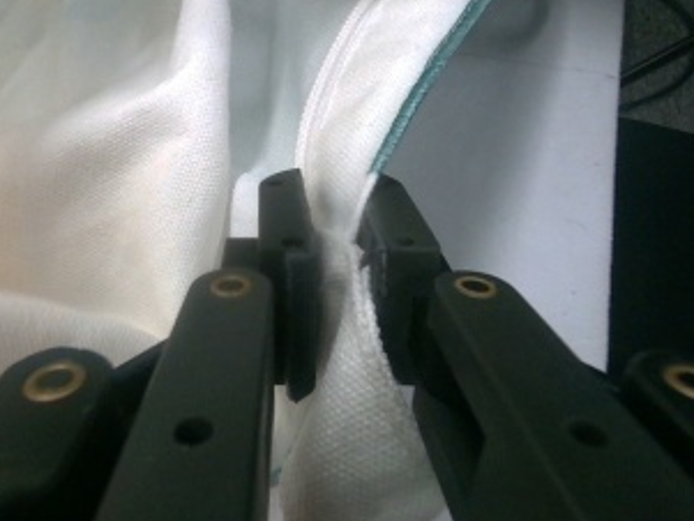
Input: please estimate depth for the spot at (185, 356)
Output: ~6.2 cm
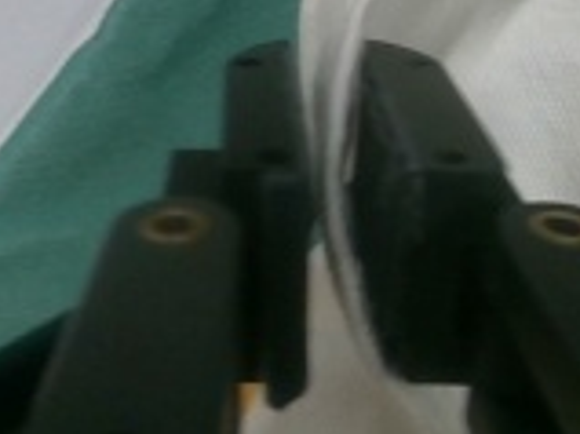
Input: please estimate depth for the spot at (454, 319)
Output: ~8.6 cm
